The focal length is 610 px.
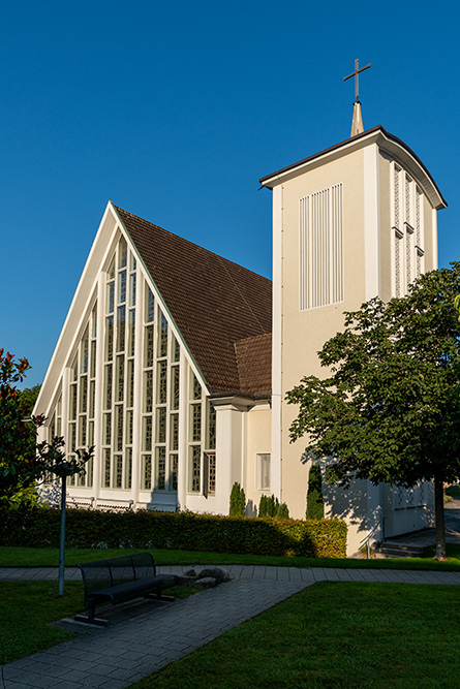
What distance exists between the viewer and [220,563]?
14.3 m

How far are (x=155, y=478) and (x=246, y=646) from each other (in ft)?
51.0

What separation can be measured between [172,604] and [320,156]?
16.0 m

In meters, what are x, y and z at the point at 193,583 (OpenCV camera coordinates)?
(-0.71, 4.71, 12.01)

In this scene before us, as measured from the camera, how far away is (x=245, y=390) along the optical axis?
23.1 metres

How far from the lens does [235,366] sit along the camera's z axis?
24.1m

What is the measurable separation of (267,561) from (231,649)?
677cm

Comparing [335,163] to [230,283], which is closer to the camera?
[335,163]

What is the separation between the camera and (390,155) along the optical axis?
21.1 meters

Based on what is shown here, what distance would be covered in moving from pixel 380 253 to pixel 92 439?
1450 cm

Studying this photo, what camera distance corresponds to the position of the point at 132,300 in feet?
84.3

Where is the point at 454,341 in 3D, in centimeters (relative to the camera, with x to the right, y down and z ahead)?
(545, -8, 1480)

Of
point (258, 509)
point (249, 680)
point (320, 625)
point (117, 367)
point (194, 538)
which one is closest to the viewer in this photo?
point (249, 680)

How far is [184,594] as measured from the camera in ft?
37.2

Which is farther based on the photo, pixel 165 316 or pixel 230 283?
pixel 230 283

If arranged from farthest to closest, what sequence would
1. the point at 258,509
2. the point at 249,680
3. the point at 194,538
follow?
1. the point at 258,509
2. the point at 194,538
3. the point at 249,680

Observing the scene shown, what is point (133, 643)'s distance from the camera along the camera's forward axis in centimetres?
842

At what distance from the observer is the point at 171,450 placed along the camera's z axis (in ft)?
74.8

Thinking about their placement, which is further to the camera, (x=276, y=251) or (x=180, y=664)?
(x=276, y=251)

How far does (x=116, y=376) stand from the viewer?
84.3 ft

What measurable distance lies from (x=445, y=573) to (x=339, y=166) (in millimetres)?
13610

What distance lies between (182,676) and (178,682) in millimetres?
185

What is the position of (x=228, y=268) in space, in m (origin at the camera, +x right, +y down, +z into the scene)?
(-0.05, -3.99, 31.77)
